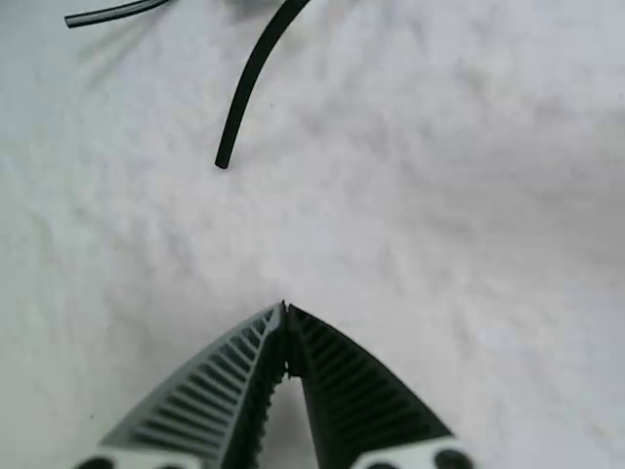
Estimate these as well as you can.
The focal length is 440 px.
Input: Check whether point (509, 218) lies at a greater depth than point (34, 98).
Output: no
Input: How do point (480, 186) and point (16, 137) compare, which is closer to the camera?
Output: point (480, 186)
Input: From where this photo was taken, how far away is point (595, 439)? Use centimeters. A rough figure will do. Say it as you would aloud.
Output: twelve centimetres
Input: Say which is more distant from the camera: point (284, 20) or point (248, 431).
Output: point (284, 20)
